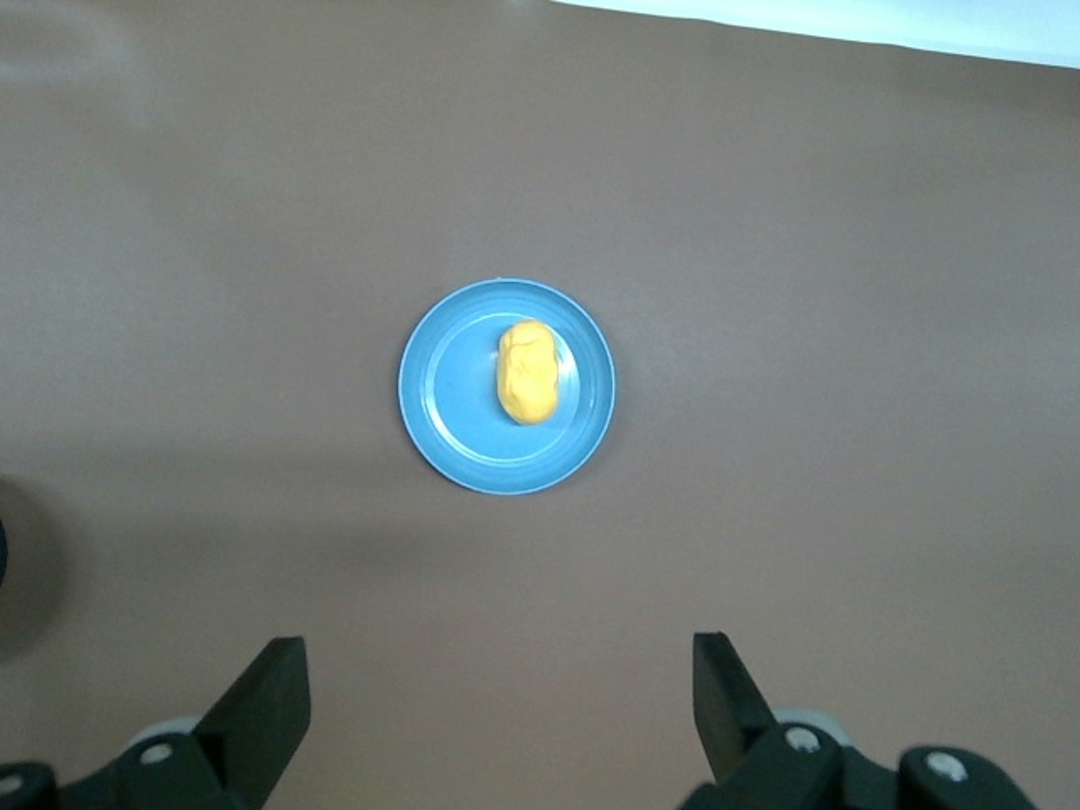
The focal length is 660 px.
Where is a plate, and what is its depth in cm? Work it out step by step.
Pixel: (459, 426)
Edges: (399, 386), (615, 386)
Size in pixels = 615 - 399 = 216 px
True size ~ 19.8 cm
Depth = focal length * true size / size in pixels = 660 * 19.8 / 216 = 60.5 cm
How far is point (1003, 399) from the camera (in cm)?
66.0
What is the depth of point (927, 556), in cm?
65.8
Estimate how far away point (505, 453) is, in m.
0.611
